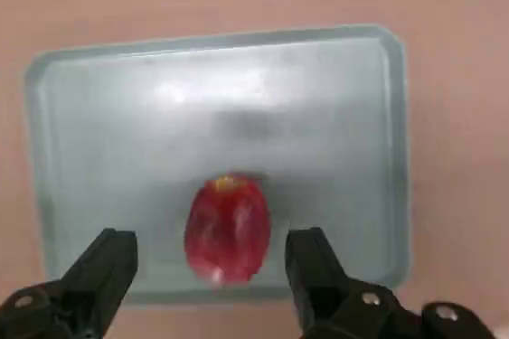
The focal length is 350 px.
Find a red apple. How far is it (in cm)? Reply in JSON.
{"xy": [227, 228], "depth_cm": 26.0}
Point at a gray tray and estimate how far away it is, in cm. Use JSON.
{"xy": [215, 103], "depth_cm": 32.8}
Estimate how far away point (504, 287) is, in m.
0.332
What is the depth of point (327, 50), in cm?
31.9
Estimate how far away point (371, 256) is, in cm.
33.4
